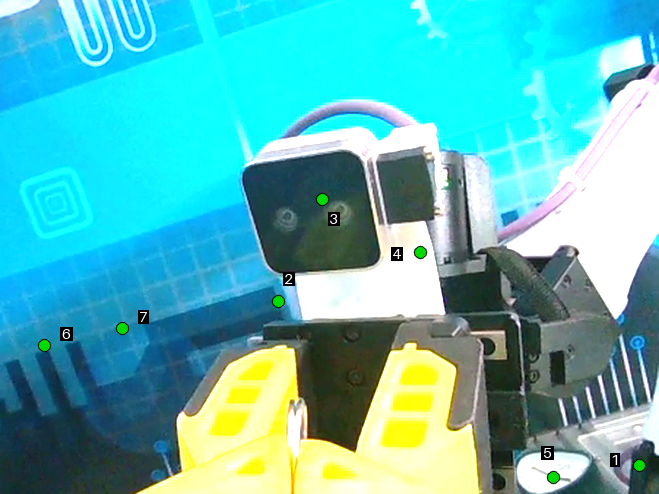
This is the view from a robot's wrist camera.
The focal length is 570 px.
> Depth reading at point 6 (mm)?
approx. 702 mm
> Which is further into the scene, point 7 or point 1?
point 7
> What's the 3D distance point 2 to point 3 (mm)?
approx. 538 mm
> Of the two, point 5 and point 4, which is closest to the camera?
point 4
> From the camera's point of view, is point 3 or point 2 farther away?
point 2
